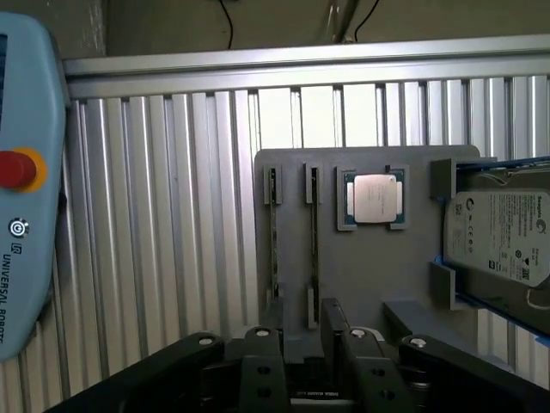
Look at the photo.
Operator: What is the distance between the camera and the grey holder at (x=361, y=274) in centimetres?
Robot: 31.5
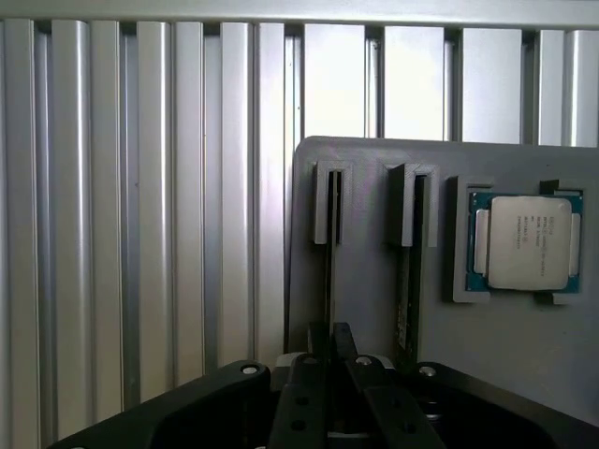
Operator: What is the distance between the camera and the ram at (x=329, y=275) in centimetres?
Robot: 16.9
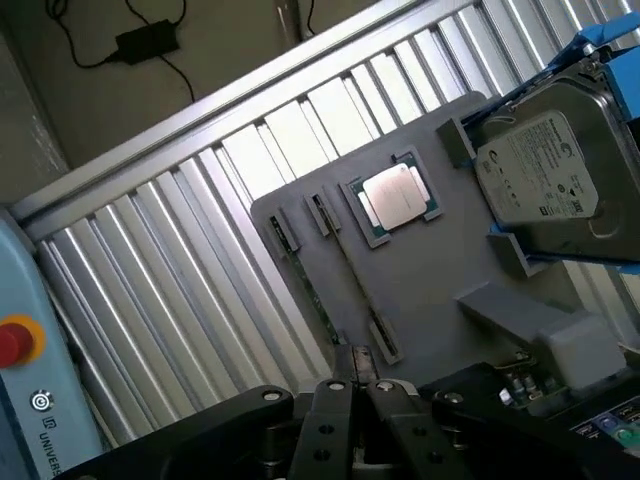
Operator: What is the distance between the camera and the square processor chip at (x=396, y=197) in centimetres?
Robot: 29.9
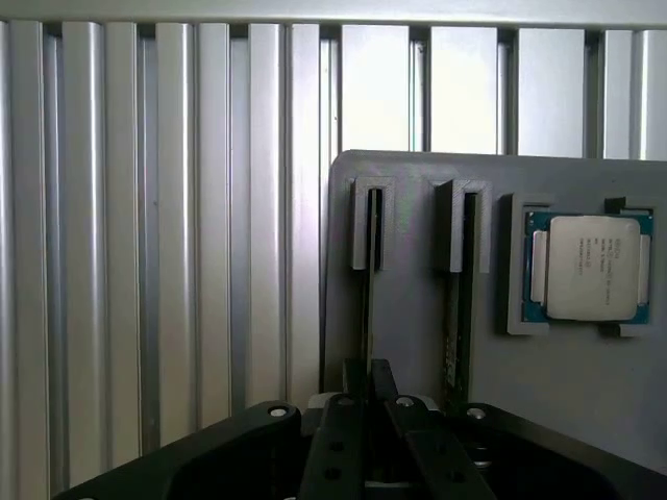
Operator: What is the distance between the camera and the surface at (x=505, y=74) in centimetres?
Robot: 18.6
